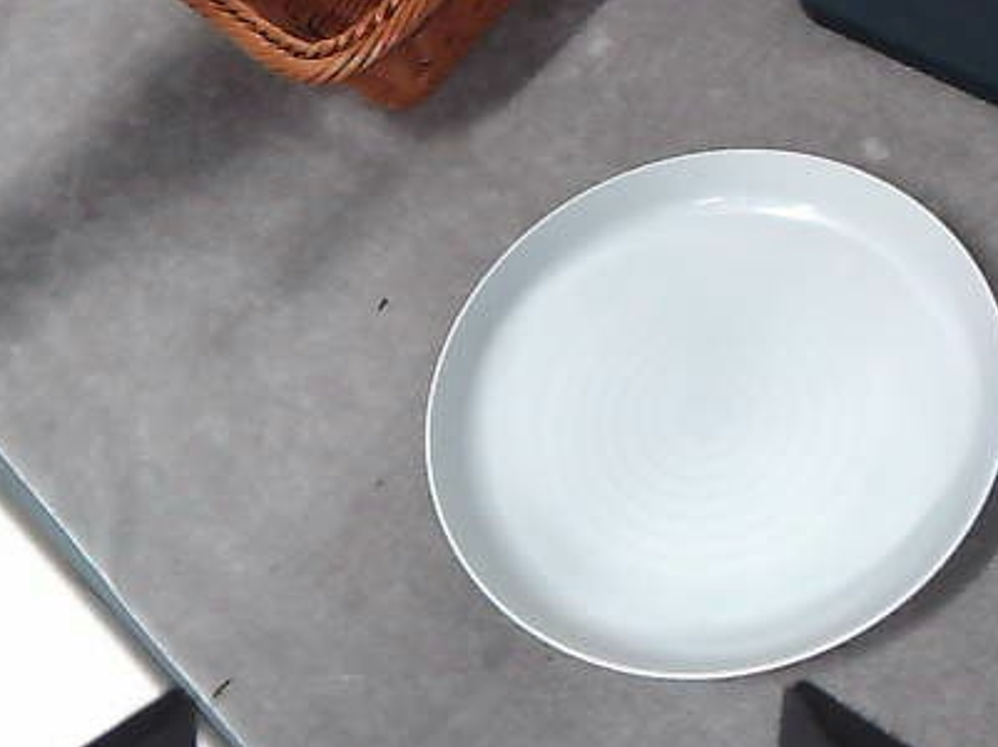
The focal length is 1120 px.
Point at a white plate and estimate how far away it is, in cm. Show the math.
Location: (720, 394)
Opposite edges: (453, 547), (983, 282)
Span in pixels = √((983 − 453)² + (547 − 282)²) = 593 px
Actual span ≈ 18.5 cm
Distance from the camera = focal length × actual span / span in pixels = 1120 × 18.5 / 593 = 34.9 cm
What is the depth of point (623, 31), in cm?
45.2
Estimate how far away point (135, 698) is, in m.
0.41
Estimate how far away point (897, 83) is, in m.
0.40
